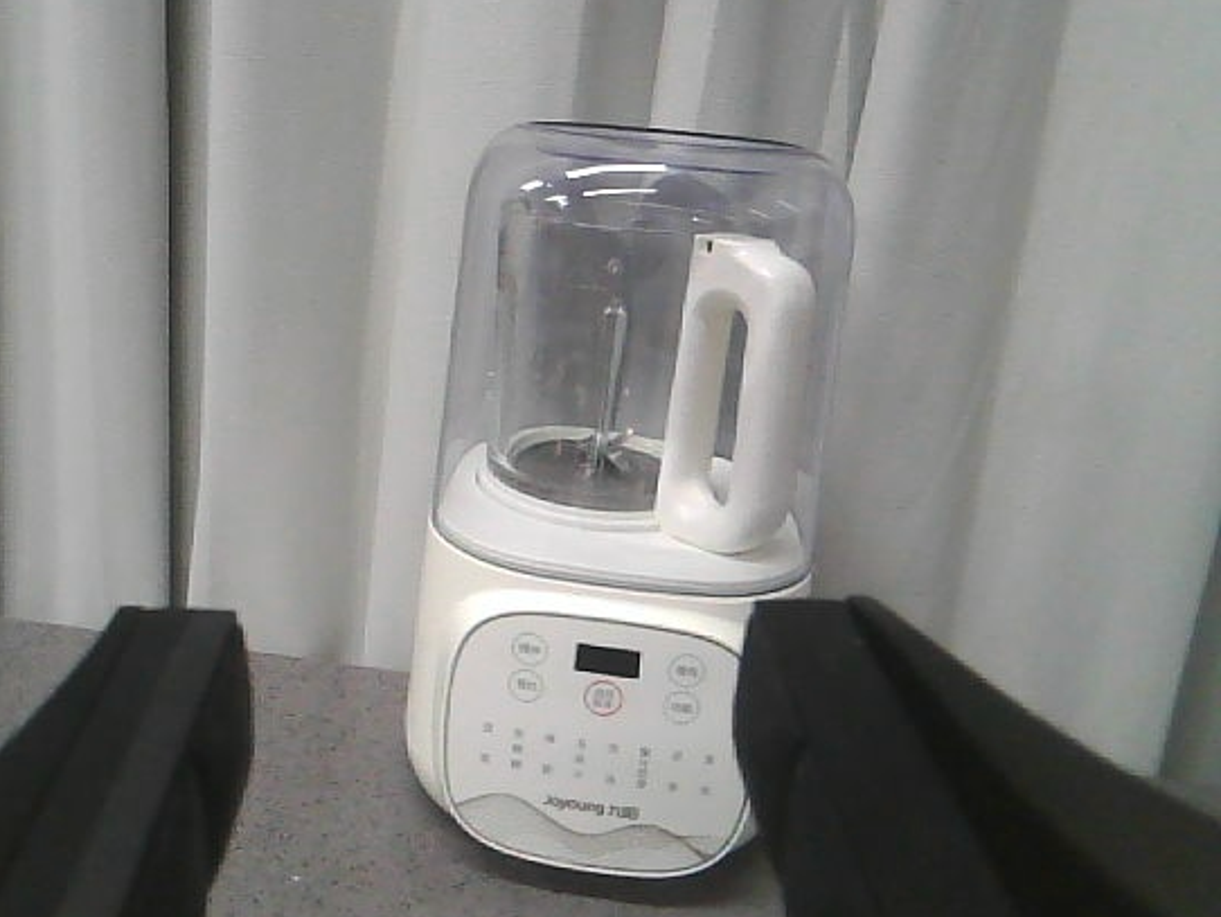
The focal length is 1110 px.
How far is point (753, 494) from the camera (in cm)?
53.1
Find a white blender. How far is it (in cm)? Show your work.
Pixel: (625, 512)
Endpoints: (436, 477), (809, 524)
Apparent size = sqrt((809 - 436)^2 + (524 - 477)^2) = 376 px
True size ≈ 20.1 cm
Distance = focal length * true size / apparent size = 1110 * 20.1 / 376 = 59.3 cm
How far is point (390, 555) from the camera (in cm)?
73.4
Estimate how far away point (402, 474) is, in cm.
71.7
